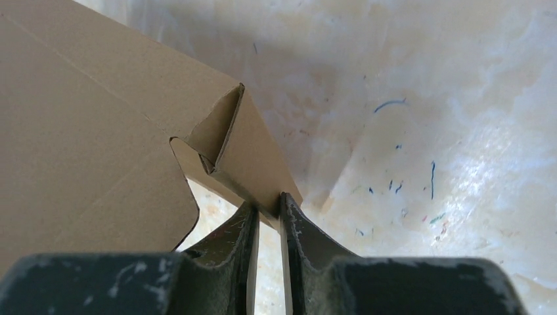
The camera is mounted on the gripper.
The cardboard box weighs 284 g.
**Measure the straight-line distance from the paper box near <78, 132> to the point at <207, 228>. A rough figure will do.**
The 3D distance between the paper box near <78, 132> and the point at <207, 228> comes to 0.19 m.

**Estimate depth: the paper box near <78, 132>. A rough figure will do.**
The depth at the paper box near <78, 132> is 0.11 m.

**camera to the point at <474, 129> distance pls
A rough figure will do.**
Relative to the camera, the point at <474, 129> sits at a depth of 0.16 m.

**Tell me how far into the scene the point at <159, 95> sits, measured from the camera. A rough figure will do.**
The point at <159, 95> sits 0.10 m from the camera.

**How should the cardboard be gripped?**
Pinch its edge gently so the cardboard doesn't crease or tear.

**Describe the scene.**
A black two-fingered gripper reaches in from the bottom of the view and meets a folded part of a brown cardboard box on the left. The pale surface beneath has small coloured specks and a few blue marks.

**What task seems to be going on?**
Handling a cardboard box's flap

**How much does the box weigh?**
The box weighs 284 g.

